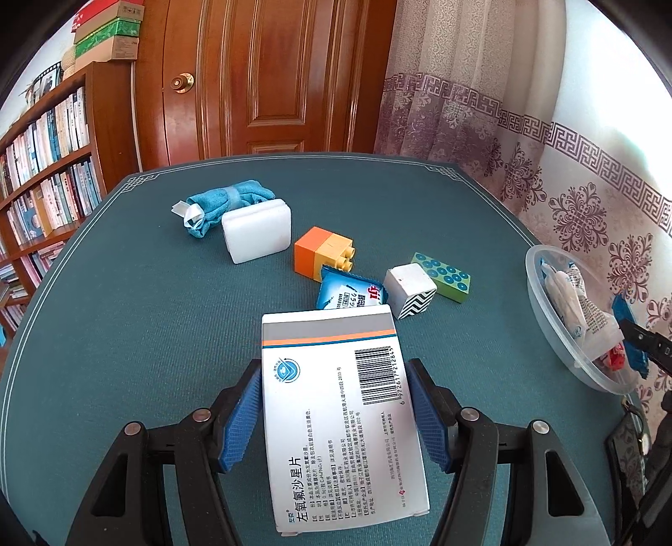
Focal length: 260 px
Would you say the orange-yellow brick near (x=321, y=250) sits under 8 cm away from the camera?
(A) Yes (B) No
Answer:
B
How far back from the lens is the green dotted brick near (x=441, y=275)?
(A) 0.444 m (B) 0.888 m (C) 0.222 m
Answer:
C
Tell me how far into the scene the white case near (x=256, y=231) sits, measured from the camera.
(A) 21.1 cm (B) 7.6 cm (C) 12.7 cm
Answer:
A
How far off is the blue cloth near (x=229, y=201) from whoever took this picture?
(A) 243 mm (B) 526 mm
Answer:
A
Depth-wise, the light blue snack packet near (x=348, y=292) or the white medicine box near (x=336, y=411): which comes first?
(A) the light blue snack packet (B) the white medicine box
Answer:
B
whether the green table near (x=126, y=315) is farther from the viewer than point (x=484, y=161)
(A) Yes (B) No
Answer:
B
